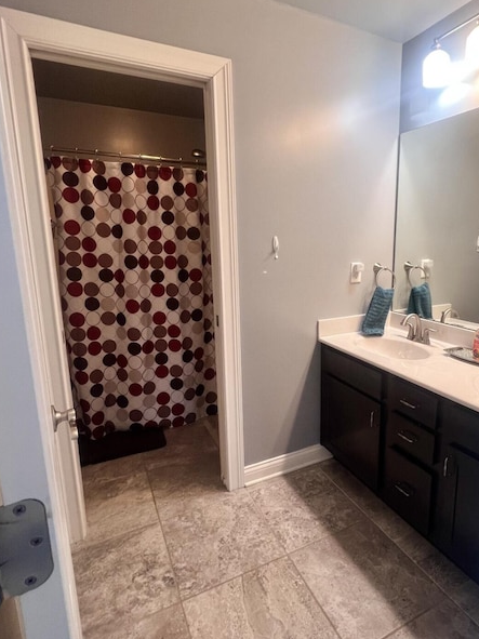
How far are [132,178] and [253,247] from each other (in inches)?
44.5

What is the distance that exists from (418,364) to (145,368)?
1.90m

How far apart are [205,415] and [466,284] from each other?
2.10m

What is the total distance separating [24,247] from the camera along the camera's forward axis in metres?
0.44

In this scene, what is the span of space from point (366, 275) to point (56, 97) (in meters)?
2.39

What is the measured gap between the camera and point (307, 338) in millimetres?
2064

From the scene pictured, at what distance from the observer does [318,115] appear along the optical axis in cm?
183

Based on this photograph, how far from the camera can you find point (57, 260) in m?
2.44

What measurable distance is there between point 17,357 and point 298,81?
191cm

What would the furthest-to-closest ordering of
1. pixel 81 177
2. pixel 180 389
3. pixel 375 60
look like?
pixel 180 389
pixel 81 177
pixel 375 60

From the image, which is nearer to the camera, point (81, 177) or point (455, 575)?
point (455, 575)

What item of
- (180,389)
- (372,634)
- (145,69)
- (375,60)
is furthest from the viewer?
(180,389)

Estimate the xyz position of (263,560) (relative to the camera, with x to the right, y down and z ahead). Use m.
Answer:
(0.11, 1.02, 1.58)

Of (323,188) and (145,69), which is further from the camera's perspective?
(323,188)

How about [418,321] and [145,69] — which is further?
[418,321]

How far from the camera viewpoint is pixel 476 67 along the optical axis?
1539mm

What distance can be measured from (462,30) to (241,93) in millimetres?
1109

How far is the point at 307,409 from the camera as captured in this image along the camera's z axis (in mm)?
2168

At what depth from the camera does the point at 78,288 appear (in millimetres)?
2499

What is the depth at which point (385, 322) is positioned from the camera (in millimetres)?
2106

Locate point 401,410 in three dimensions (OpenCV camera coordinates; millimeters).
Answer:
(714, 393, 1532)

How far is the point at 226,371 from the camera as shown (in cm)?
190

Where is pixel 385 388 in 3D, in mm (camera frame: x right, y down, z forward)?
(678, 314, 1619)
